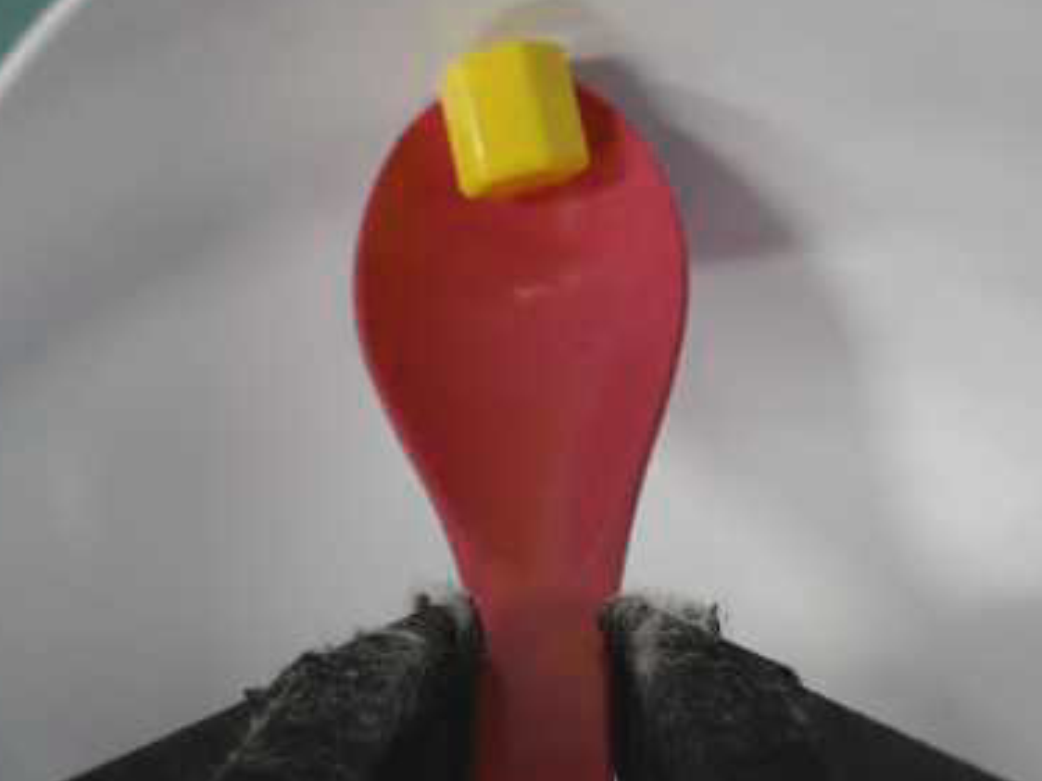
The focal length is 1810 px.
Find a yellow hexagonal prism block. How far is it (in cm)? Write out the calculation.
Position in the image: (518, 118)
Edges: (447, 129), (575, 103)
Span in pixels = sqrt((575 - 447)^2 + (129 - 103)^2) = 131 px
Physical span ≈ 1.4 cm
Depth = focal length * physical span / span in pixels = 1810 * 1.4 / 131 = 19.3 cm
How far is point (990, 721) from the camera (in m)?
0.219
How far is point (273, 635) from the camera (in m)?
0.235
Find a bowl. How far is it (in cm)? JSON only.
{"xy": [1026, 432], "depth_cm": 21.4}
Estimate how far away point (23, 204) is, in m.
0.199
